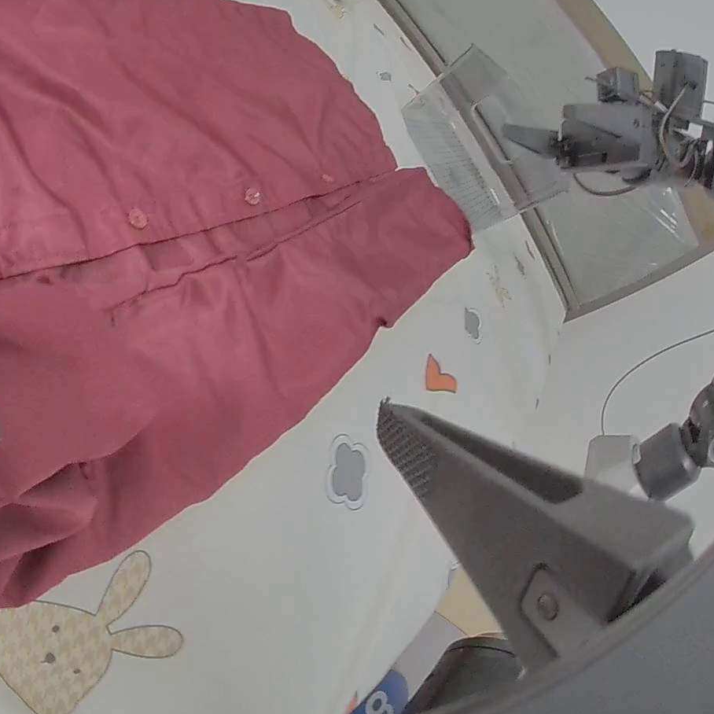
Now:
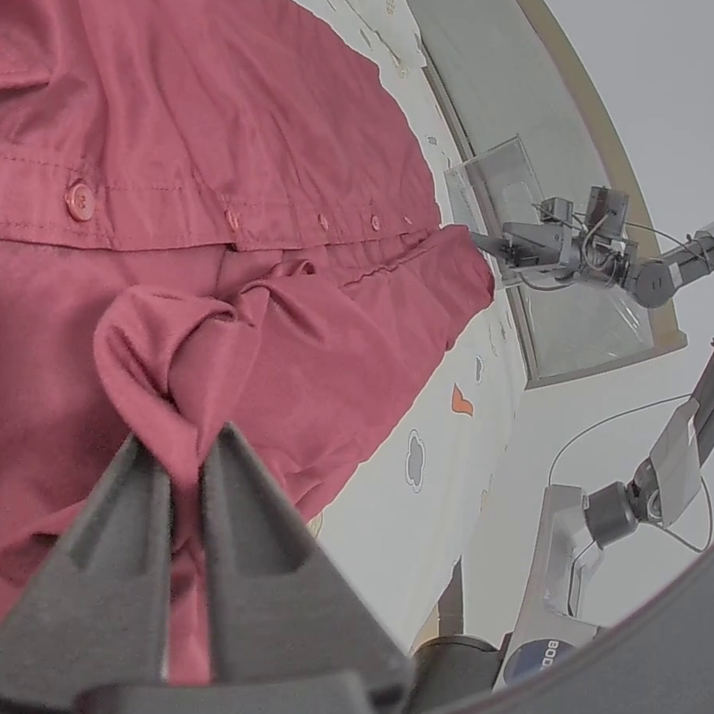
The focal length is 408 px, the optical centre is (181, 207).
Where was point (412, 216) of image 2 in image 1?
[335, 171]
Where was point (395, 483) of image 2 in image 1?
[306, 505]
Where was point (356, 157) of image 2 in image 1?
[225, 124]
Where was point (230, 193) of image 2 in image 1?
out of view
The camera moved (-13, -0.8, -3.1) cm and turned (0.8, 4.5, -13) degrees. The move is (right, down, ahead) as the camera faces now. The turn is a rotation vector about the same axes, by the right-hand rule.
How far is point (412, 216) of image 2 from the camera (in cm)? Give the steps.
Match in image 1: (335, 171)
Lens distortion: too large to triangulate
Depth ≈ 40.4 cm
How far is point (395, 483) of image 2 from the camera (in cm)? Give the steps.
Match in image 1: (306, 505)
Lens distortion: too large to triangulate
Depth ≈ 22.5 cm
